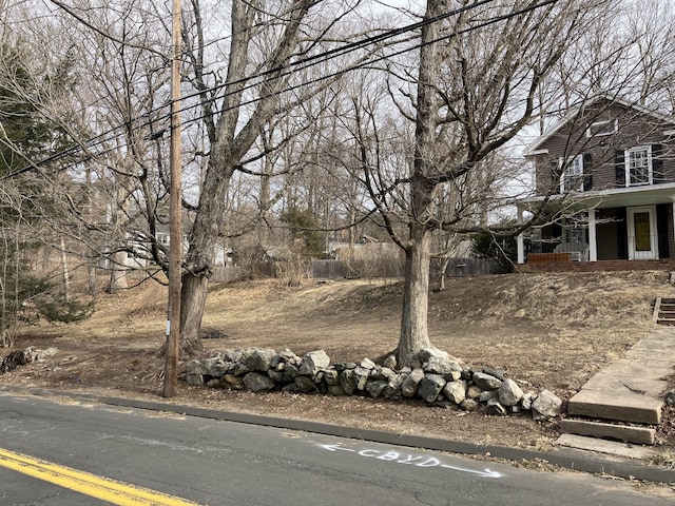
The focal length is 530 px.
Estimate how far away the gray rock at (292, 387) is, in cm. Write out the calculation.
Opposite edges: (281, 390), (301, 391)
Real size ≈ 36.0 cm
Apparent size = sqrt((301 - 281)^2 + (391 - 390)^2) = 20 px
Depth = focal length * real size / apparent size = 530 * 36.0 / 20 = 954.0 cm
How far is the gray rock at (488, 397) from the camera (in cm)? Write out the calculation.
Opposite edges: (479, 397), (497, 395)
Real size ≈ 27.0 cm
Apparent size = sqrt((497 - 479)^2 + (397 - 395)^2) = 18 px
Depth = focal length * real size / apparent size = 530 * 27.0 / 18 = 795.0 cm
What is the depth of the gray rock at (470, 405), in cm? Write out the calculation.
Opposite edges: (459, 406), (479, 406)
Real size ≈ 29.8 cm
Apparent size = 479 - 459 = 20 px
Depth = focal length * real size / apparent size = 530 * 29.8 / 20 = 789.7 cm
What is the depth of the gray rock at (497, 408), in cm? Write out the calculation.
Opposite edges: (484, 411), (506, 411)
Real size ≈ 30.5 cm
Apparent size = 506 - 484 = 22 px
Depth = focal length * real size / apparent size = 530 * 30.5 / 22 = 734.8 cm
